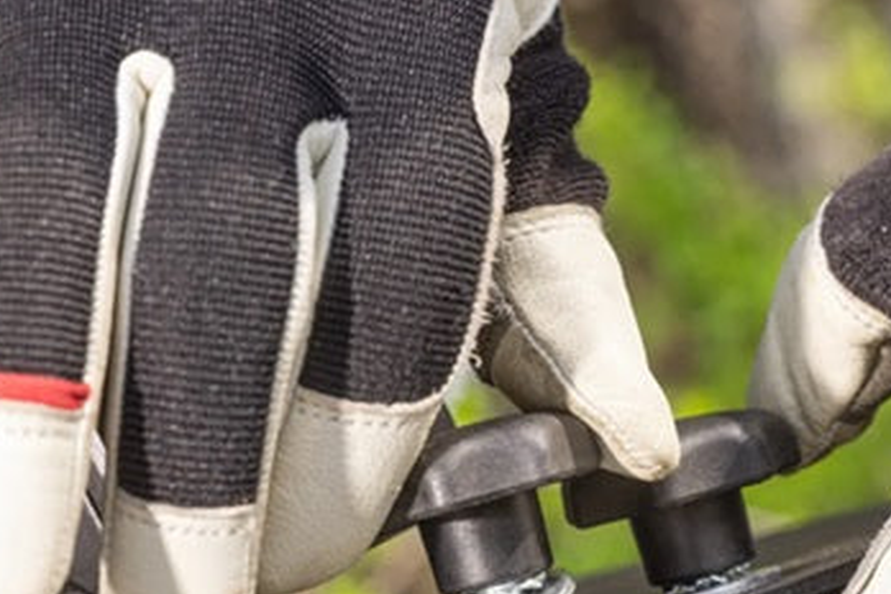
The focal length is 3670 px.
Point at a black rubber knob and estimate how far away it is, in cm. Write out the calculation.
Pixel: (692, 497)
Edges: (577, 526), (792, 436)
Span in pixels = sqrt((792 - 577)^2 + (526 - 436)^2) = 233 px
Real span: about 3.5 cm
Depth = focal length * real span / span in pixels = 3670 * 3.5 / 233 = 55.1 cm
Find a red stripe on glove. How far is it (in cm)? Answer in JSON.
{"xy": [6, 387], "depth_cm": 45.2}
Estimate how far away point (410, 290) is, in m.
0.488
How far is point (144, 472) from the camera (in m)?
0.471
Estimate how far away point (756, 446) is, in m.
0.554
